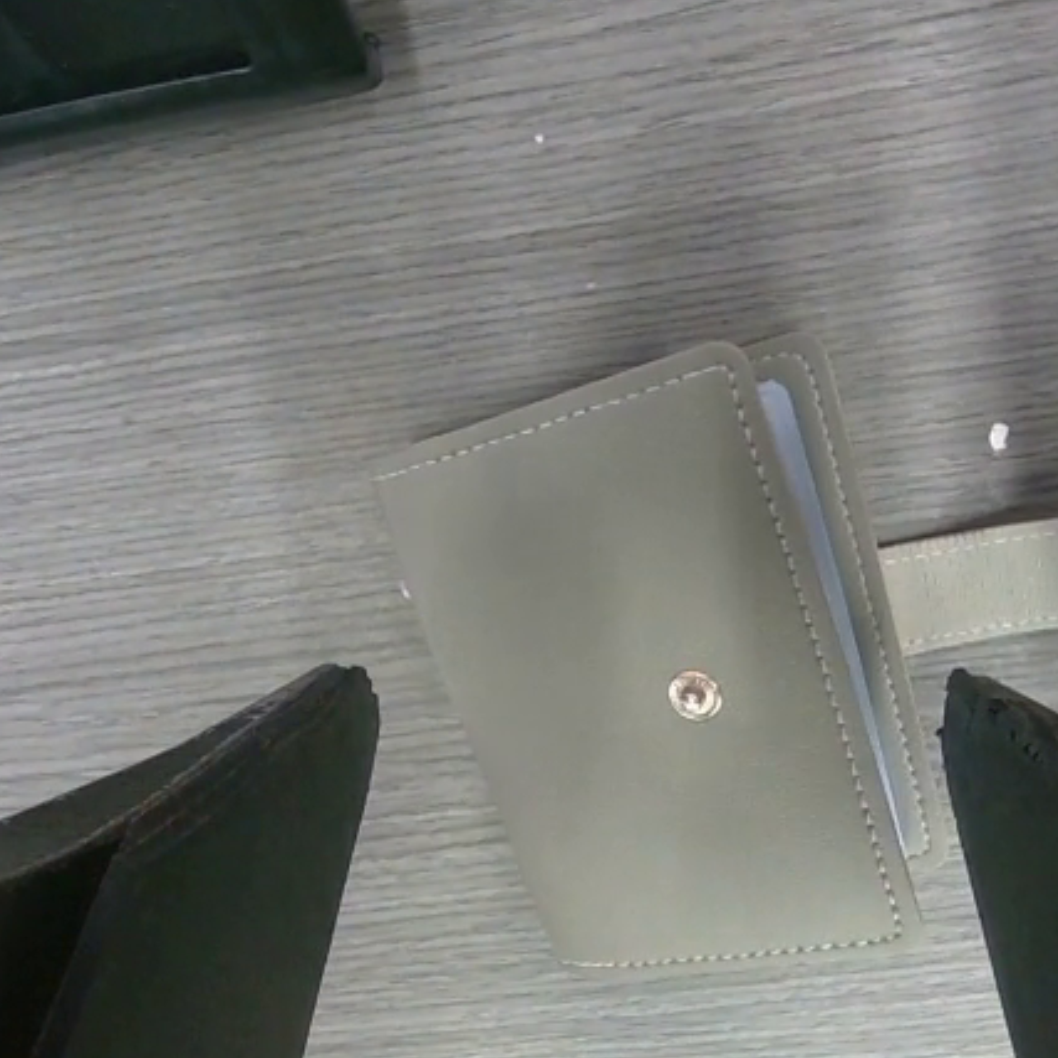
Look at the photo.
What's the actual width across the card holder at (640, 563)? Tell me briefly.
Just about 0.080 m.

Estimate how far from the lens the card holder at (640, 563) is. Answer in a sentence.
That's 0.156 m.

